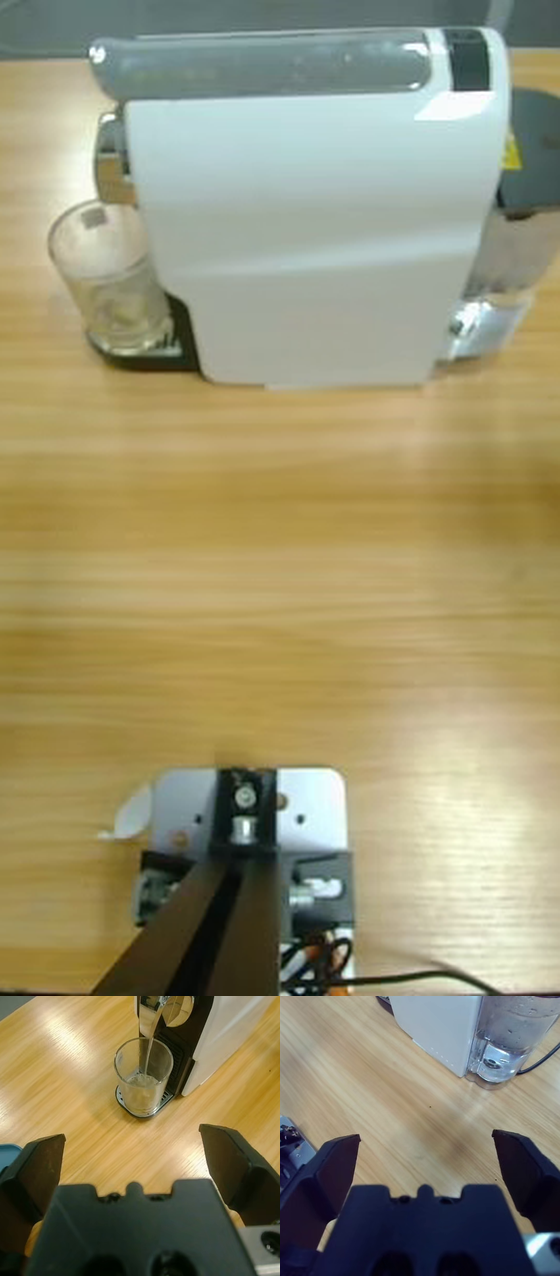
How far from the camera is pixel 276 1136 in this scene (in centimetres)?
30.8

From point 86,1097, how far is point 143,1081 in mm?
110

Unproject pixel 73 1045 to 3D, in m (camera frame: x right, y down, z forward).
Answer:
(-0.137, -0.185, 0.360)

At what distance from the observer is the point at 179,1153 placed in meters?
0.295

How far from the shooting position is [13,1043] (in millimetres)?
360

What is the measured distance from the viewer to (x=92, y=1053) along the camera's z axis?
0.356m

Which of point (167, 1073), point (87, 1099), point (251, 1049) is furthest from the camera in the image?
point (251, 1049)

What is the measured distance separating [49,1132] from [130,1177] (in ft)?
0.544

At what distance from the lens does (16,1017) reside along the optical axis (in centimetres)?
38.3

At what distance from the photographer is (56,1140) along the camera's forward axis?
10.5cm

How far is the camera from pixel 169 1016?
184 millimetres

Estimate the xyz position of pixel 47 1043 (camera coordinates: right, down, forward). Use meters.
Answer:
(-0.193, -0.194, 0.362)

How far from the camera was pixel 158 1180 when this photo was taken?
280 mm

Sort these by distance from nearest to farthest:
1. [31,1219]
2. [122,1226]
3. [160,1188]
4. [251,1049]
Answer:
[122,1226]
[31,1219]
[160,1188]
[251,1049]

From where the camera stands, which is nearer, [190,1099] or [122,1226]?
[122,1226]

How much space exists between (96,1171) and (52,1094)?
0.172 meters

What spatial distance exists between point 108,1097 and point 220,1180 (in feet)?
0.883

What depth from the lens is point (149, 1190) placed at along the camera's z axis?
0.276 meters

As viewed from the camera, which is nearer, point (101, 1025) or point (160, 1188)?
point (160, 1188)

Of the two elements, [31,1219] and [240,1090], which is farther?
[240,1090]

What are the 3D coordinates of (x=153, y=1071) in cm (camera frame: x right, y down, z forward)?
(2.0, -10.3, 28.4)

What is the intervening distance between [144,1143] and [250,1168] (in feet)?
0.748
